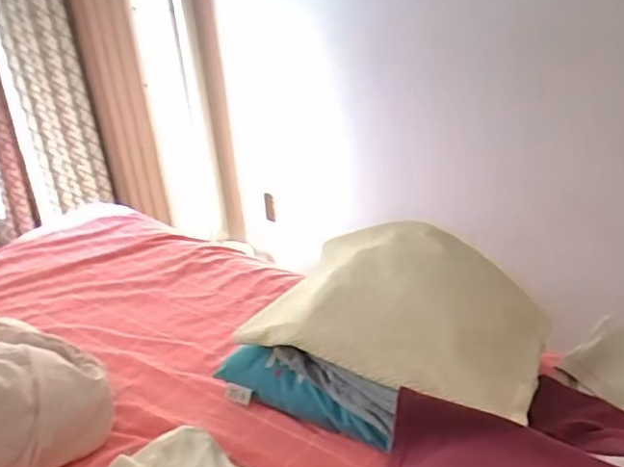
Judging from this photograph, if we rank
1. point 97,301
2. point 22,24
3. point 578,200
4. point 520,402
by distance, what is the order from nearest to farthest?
point 520,402
point 97,301
point 578,200
point 22,24

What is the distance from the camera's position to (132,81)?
2.202m

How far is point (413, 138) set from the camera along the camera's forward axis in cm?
116.6

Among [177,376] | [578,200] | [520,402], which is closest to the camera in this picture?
[520,402]

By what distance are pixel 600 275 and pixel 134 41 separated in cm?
165.3

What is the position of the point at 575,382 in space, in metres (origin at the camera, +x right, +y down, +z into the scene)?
(0.362, 0.205, 0.800)

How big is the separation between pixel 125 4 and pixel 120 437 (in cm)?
164.8

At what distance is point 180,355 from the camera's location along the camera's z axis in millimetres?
1007

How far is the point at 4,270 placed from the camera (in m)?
1.442

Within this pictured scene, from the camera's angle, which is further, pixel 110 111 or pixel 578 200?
pixel 110 111

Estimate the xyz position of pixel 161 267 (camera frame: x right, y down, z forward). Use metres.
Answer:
(-0.338, 0.076, 1.353)

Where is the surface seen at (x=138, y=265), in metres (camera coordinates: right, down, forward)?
(-0.397, 0.073, 1.381)

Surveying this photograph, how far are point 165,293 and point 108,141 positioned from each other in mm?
1457

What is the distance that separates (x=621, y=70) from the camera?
3.519ft

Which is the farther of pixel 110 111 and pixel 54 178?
pixel 110 111

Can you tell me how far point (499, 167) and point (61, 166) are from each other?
1627mm

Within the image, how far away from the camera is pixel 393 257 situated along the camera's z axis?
0.842 meters

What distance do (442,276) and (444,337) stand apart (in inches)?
4.21

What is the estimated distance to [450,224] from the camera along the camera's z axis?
144.8cm

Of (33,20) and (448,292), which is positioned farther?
(33,20)

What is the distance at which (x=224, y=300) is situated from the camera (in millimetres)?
1173

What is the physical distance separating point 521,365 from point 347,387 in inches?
8.51

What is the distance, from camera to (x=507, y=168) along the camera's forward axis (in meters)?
1.271
